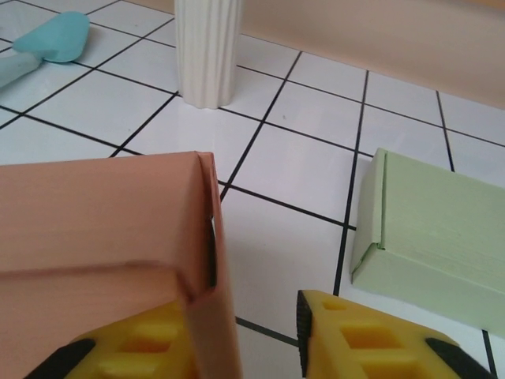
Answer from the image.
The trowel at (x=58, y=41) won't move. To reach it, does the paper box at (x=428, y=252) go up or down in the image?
Up.
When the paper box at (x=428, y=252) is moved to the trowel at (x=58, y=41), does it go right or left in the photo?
Left.
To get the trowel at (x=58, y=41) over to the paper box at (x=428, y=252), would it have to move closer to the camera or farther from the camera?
Closer.
